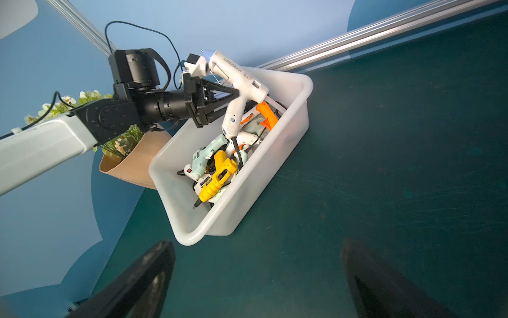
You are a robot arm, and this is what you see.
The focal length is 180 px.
<question>Which way must you shift to be aligned with the yellow handle at 225,164: left or right? Answer in JSON.</question>
<answer>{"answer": "left"}</answer>
<question>Is the yellow handle at 225,164 beyond where the jaws end up after a 500 mm advance along their pointing direction? Answer in JSON.</question>
<answer>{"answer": false}</answer>
<question>How far is it, along the gripper's heading, from the fingertips to the storage box at 242,188 (millimeters)? Roughly is fine. Answer in JSON.</question>
<answer>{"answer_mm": 221}</answer>
<question>Which way should the end effector shift to line up with the storage box at 242,188, left or right? Answer in JSON.</question>
<answer>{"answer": "left"}</answer>
